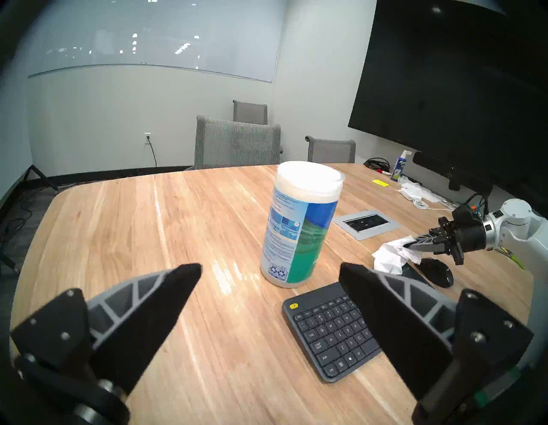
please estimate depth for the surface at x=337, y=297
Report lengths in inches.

14.1 in

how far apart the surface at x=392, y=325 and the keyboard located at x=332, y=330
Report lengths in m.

0.275 m

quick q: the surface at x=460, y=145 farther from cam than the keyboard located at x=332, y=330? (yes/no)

yes

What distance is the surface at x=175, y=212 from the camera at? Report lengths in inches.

21.1 in

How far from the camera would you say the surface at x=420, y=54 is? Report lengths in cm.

97.9 cm

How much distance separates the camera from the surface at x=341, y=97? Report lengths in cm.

167.5 cm

